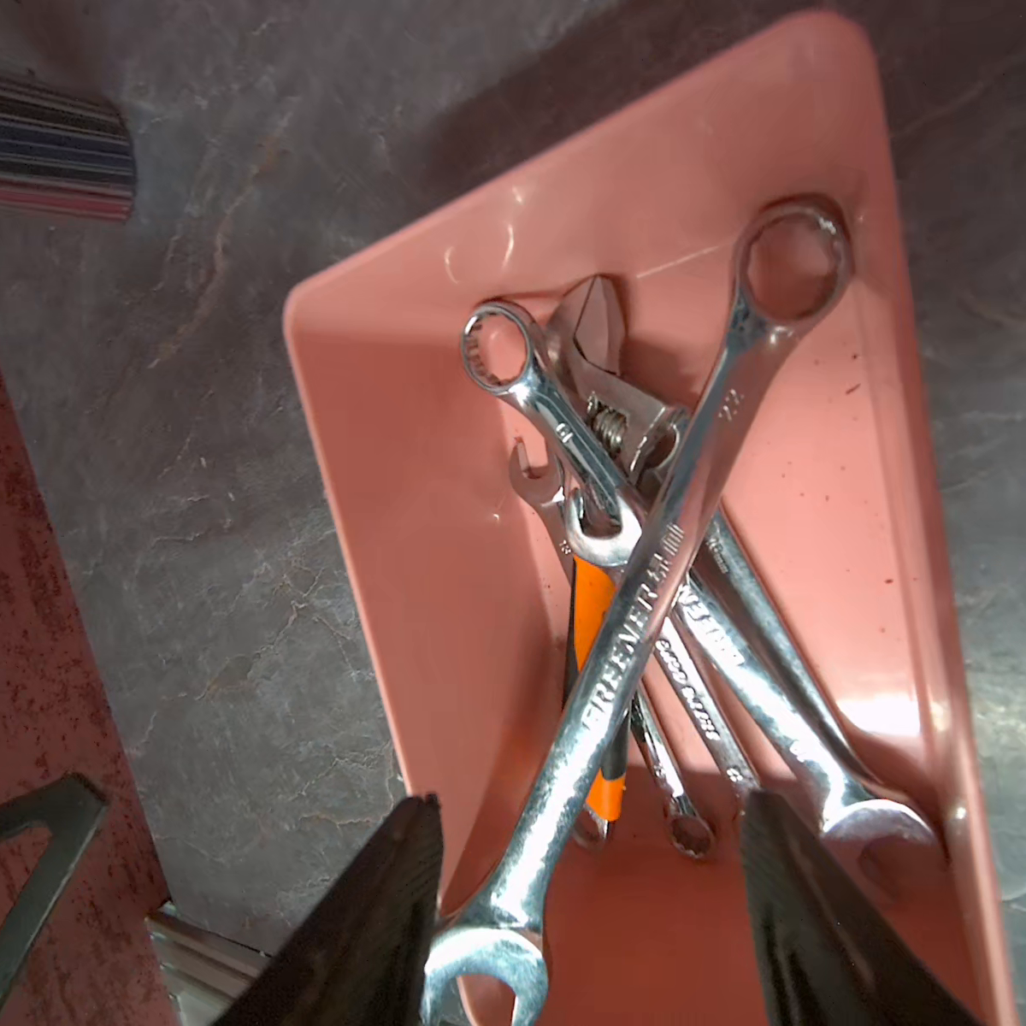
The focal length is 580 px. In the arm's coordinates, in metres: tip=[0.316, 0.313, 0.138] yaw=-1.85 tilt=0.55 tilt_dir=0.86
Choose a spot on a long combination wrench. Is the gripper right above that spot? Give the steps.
Long combination wrench: at (660, 568)
Spot straight below the gripper: (759, 584)
Error right in the image ≈ -0.022 m
Error up in the image ≈ 0.012 m
Image right, in the arm's axes = (cos(yaw), sin(yaw)) = (cos(-1.85), sin(-1.85)) = (-0.276, -0.961)
Image up, in the arm's axes = (-sin(yaw), cos(yaw)) = (0.961, -0.276)
Move = error right · image right + error up · image up = -0.022 · (-0.276, -0.961) + 0.012 · (0.961, -0.276) = (0.018, 0.018) m
Target = tip + move = (0.316, 0.313) + (0.018, 0.018) = (0.334, 0.331) m
Distance to move = √(0.018² + 0.018²) = 0.025 m
Lined up (within 0.02 m)? 0.025 ≥ 0.02, so no
